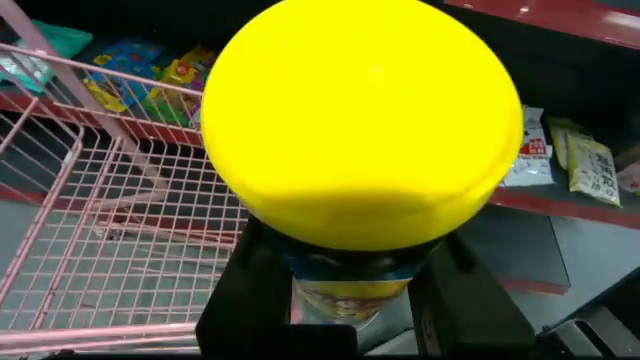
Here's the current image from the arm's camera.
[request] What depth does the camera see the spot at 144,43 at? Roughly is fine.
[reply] 81 cm
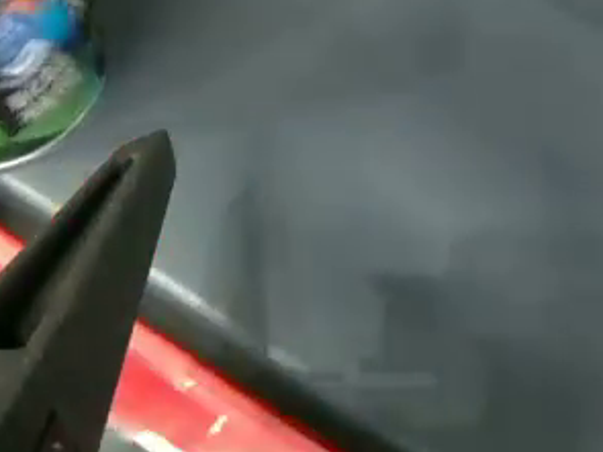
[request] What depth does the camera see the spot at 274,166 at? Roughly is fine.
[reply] 18 cm
